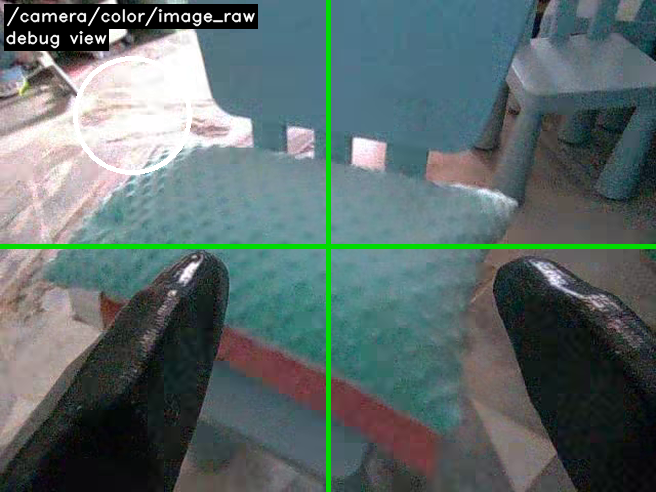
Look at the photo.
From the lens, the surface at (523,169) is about 1.013 m away.
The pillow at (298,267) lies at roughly 0.341 m from the camera.
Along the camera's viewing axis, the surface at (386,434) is 0.362 m out.
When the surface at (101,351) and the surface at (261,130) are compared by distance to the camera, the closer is the surface at (101,351).
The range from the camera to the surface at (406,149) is 0.455 m.
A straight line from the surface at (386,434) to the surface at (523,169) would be 0.850 m long.
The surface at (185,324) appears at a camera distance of 0.074 m.
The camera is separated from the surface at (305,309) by 0.320 m.
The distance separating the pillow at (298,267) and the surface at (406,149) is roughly 0.198 m.
